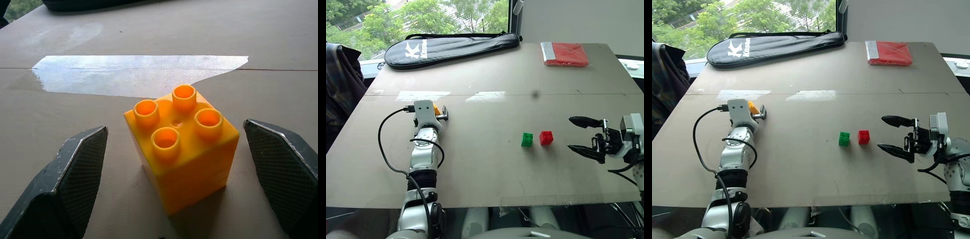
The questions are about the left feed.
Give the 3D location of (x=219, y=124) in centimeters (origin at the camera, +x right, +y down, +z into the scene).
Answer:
(2.1, 0.2, 6.9)

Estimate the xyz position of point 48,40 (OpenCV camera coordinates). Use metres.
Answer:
(-0.148, -0.107, 0.260)

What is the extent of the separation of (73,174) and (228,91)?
11.7 centimetres

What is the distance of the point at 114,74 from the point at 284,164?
15.2 cm

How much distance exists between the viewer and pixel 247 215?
84mm

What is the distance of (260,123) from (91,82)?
0.144 m

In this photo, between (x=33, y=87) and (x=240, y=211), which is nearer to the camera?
(x=240, y=211)

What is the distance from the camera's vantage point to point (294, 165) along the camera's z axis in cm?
6.2

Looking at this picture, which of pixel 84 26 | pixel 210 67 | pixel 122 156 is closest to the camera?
pixel 122 156

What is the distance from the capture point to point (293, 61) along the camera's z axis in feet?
0.499

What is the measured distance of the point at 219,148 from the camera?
7.4 cm

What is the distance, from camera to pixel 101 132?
0.293ft

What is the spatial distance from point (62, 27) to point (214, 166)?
305mm

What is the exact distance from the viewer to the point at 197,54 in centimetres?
18.0

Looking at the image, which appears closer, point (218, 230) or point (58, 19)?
point (218, 230)

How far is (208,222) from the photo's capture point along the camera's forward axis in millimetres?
85

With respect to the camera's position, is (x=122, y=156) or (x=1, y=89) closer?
(x=122, y=156)

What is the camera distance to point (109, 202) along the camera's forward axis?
0.094 metres

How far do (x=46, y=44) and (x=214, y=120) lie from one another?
0.264 metres

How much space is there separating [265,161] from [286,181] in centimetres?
1.3

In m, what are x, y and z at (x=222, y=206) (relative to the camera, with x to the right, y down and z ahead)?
(0.029, 0.039, 0.089)

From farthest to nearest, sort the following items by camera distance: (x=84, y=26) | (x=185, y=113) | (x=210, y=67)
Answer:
1. (x=84, y=26)
2. (x=210, y=67)
3. (x=185, y=113)

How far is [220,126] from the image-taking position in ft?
0.228
